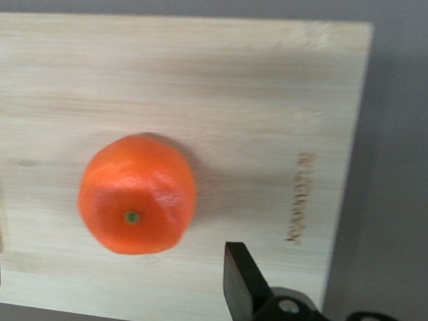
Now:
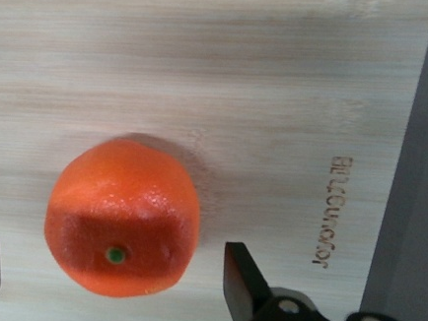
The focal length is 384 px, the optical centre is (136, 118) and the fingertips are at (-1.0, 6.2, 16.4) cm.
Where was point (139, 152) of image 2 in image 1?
[150, 144]
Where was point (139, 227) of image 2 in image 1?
[150, 197]
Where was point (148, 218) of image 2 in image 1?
[157, 190]
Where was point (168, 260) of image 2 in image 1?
[171, 223]
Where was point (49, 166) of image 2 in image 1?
[79, 158]
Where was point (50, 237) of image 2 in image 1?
[82, 205]
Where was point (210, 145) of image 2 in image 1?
[204, 142]
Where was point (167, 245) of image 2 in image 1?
[171, 211]
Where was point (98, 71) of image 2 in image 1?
[119, 84]
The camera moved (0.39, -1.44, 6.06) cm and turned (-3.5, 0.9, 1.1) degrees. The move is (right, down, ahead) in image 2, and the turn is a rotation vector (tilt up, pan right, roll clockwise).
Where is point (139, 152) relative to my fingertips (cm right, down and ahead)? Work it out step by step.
Same point in image 1: (150, 144)
Lens distortion: small
Corrected for the turn = (150, 144) rotated by (3.5, -0.9, -1.1) degrees = (144, 120)
Parallax in y = 120 − 152 = -32 px
Pixels from centre = 120 − 118 = 2 px
Depth = (focal length × move down − pixels from centre × move ahead) / parallax = (384 × (-1.44) − 2 × 6.06) / (-32) = (-552.96 − 12.12) / (-32) = -565.08 / (-32) = 17.7 cm
Right of the camera = (x − centre x) × depth / focal length = (139 − 136) × 17.7 / 384 = 0.1 cm
Down from the camera = (y − centre y) × depth / focal length = (152 − 118) × 17.7 / 384 = 1.6 cm
Offset = (right, down, depth) − fingertips = (0.1, 1.6, 17.7) − (-1.0, 6.2, 16.4) = (1.1, -4.6, 1.3) cm
Between the fingers? no
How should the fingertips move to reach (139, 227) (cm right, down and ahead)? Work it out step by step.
Same point in image 1: (150, 197)
Lens distortion: small
Corrected for the turn = (150, 197) rotated by (3.5, -0.9, -1.1) degrees = (145, 173)
Parallax in y = 173 − 227 = -54 px
Pixels from centre = 173 − 118 = 55 px
Depth = (focal length × move down − pixels from centre × move ahead) / parallax = (384 × (-1.44) − 55 × 6.06) / (-54) = (-552.96 − 333.3) / (-54) = -886.26 / (-54) = 16.4 cm
Right of the camera = (x − centre x) × depth / focal length = (139 − 136) × 16.4 / 384 = 0.1 cm
Down from the camera = (y − centre y) × depth / focal length = (227 − 118) × 16.4 / 384 = 4.7 cm
Offset = (right, down, depth) − fingertips = (0.1, 4.7, 16.4) − (-1.0, 6.2, 16.4) = (1.1, -1.5, 0.0) cm
Between the fingers? maybe
